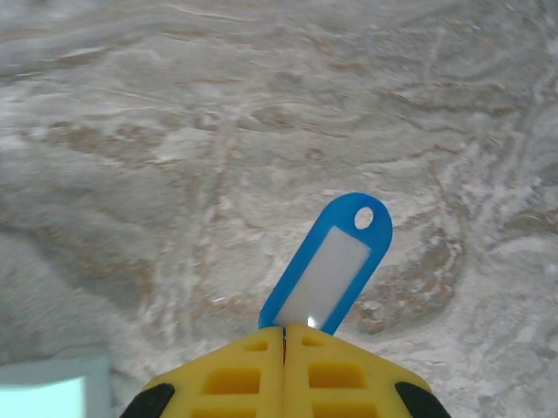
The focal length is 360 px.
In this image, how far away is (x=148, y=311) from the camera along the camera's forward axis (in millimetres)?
291

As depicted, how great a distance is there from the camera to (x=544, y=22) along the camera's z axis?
31.8 cm

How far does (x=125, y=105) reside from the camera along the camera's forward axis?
342 mm

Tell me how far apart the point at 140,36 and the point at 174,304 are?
0.882 feet

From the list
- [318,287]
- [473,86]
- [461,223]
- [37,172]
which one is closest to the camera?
[318,287]

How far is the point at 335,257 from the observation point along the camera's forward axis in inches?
3.78

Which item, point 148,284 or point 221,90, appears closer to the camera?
point 148,284

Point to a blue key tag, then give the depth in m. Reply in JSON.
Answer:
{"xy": [329, 263], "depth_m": 0.096}

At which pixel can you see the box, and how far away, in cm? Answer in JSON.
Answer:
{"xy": [40, 391], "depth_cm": 28.0}

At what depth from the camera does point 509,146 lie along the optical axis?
0.294 m

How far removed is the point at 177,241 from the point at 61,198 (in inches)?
4.72

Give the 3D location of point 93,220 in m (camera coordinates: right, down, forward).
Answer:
(-0.165, 0.011, 0.316)

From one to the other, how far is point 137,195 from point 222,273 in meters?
0.105

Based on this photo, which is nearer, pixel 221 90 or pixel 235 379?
pixel 235 379

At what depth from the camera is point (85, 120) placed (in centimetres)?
34.3

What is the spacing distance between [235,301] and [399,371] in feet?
0.755

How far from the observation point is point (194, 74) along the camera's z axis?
1.125 feet

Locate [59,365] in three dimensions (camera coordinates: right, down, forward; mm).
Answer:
(-179, 127, 288)

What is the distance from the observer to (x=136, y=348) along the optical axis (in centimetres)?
28.5
